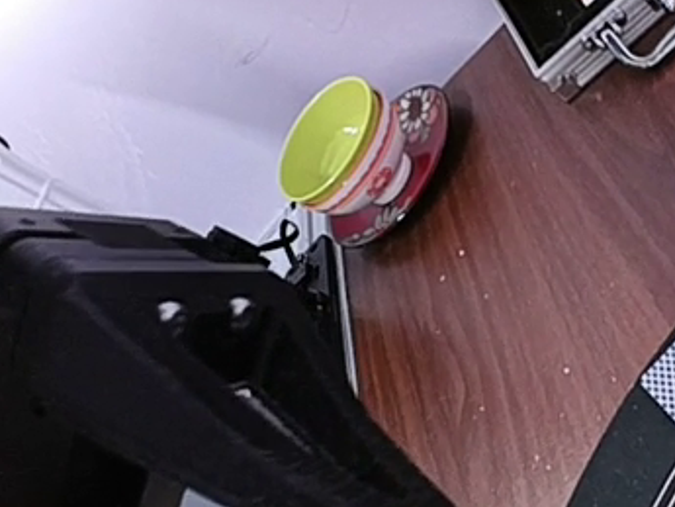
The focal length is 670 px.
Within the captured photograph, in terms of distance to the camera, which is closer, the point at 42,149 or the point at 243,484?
the point at 243,484

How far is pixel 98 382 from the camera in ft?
0.314

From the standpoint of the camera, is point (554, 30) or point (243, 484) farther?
point (554, 30)

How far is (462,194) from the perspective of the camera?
482mm

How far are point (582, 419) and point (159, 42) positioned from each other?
518 millimetres

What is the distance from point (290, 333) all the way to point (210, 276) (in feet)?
0.067

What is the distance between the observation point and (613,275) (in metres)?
0.330

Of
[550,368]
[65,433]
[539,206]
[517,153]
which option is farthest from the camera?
[517,153]

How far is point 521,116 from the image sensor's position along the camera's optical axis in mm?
462

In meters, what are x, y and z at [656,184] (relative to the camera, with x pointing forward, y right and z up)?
(0.329, 0.171, 0.038)

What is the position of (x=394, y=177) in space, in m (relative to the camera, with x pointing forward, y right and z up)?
(0.510, 0.043, 0.059)

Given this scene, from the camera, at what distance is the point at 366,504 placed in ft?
0.321

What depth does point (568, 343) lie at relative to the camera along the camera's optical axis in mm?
337

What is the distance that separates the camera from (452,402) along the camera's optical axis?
1.290ft

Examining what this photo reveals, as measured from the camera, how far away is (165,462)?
0.313ft

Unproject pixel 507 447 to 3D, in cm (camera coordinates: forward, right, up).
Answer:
(34.0, 9.1, -10.5)

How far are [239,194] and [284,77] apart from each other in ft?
0.500

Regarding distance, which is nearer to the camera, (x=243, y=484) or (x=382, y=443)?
(x=243, y=484)

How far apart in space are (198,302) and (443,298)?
0.342 m

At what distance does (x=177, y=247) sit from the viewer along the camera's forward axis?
14.1 cm

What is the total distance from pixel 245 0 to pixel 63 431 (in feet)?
1.812

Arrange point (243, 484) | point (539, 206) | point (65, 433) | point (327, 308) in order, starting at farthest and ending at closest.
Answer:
1. point (327, 308)
2. point (539, 206)
3. point (65, 433)
4. point (243, 484)

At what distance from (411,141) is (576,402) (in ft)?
0.930
